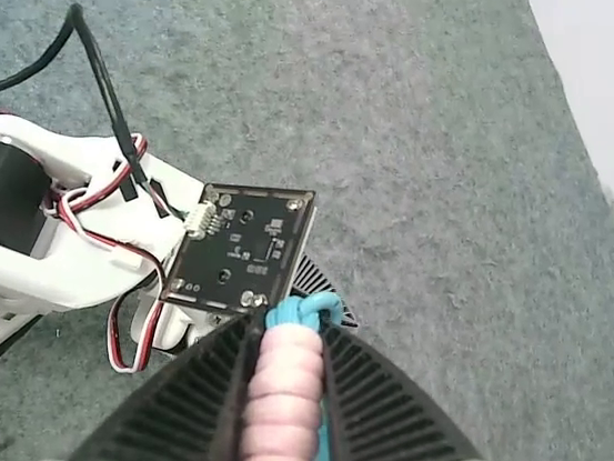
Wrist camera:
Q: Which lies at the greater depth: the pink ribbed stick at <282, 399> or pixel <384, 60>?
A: Pixel <384, 60> is farther.
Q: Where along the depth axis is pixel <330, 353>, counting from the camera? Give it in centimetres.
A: Roughly 11.6 cm from the viewpoint.
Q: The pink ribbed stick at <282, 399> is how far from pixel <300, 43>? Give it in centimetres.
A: About 38.9 cm, straight-line.
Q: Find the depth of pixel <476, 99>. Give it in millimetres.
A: Approximately 502 mm.
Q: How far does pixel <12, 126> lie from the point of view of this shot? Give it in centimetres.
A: Approximately 17.3 cm.
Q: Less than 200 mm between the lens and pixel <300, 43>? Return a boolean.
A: False
